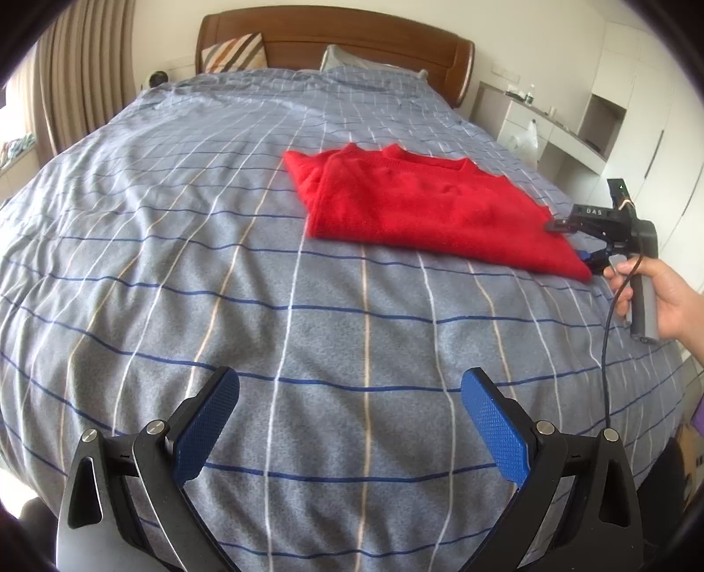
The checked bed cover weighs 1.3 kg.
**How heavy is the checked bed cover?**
1.3 kg

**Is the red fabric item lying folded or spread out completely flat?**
The red fabric item is folded over.

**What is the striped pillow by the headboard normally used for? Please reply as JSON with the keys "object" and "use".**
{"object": "striped pillow", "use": "resting or supporting the head or back"}

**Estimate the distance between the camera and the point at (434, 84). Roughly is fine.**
1322 millimeters

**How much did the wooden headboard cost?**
I can't tell the headboard's price from a photo.

